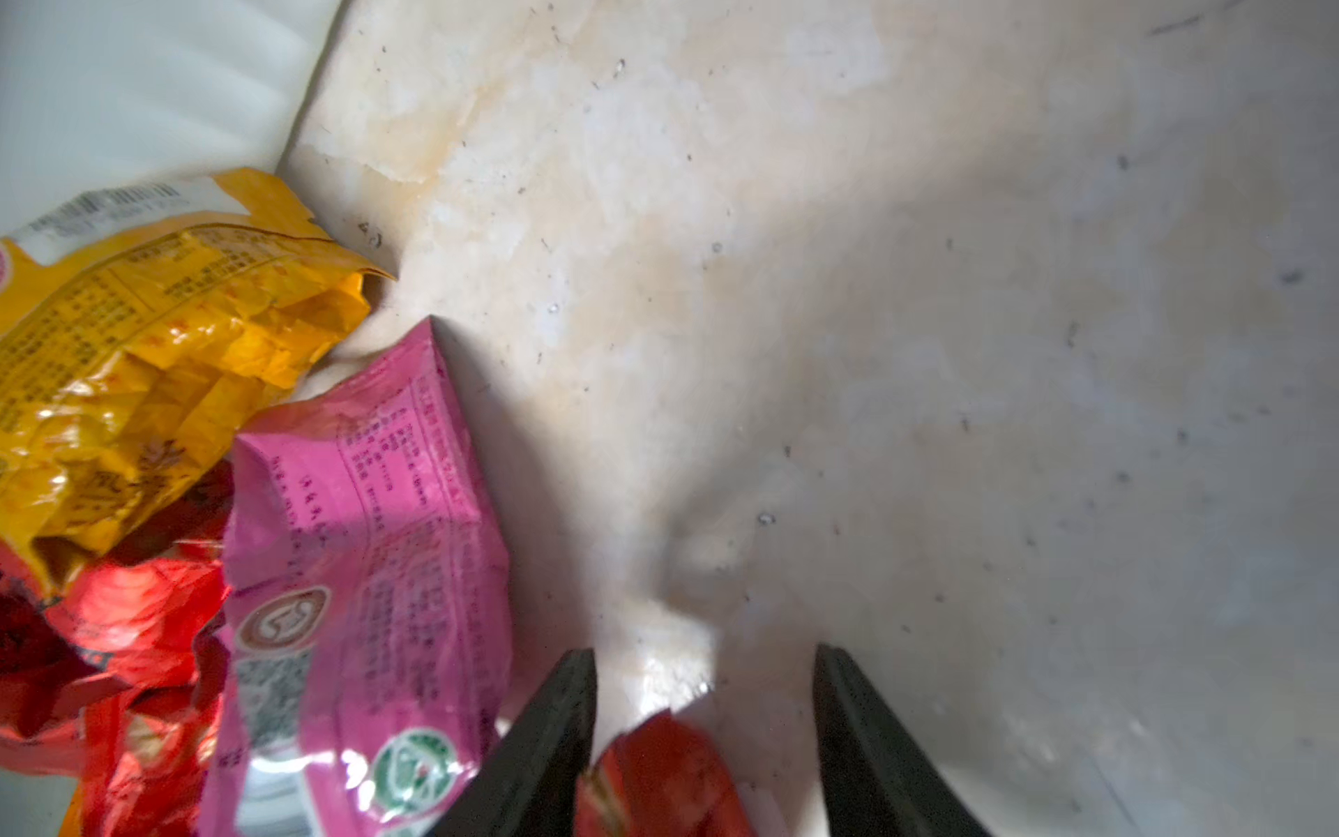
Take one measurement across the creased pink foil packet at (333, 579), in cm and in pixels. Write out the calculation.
True size ≈ 6.8 cm
Opposite edges: (223, 570), (506, 595)
Size in the image = √((506 − 223)² + (595 − 570)²) = 284 px
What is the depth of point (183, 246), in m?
0.11
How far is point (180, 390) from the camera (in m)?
0.12
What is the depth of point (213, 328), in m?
0.11
